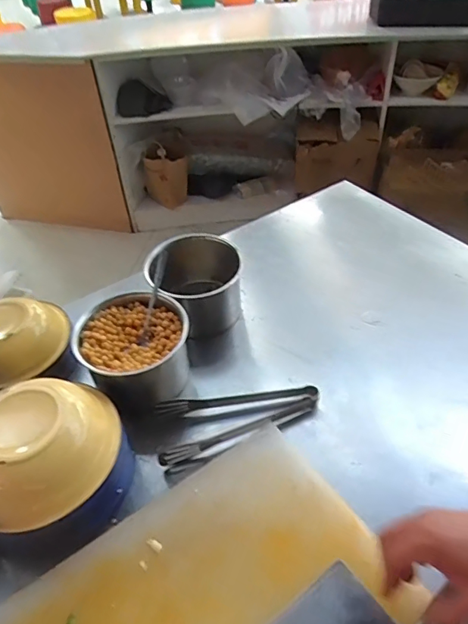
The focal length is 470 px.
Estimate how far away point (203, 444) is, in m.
0.649
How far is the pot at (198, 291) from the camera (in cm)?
78.8
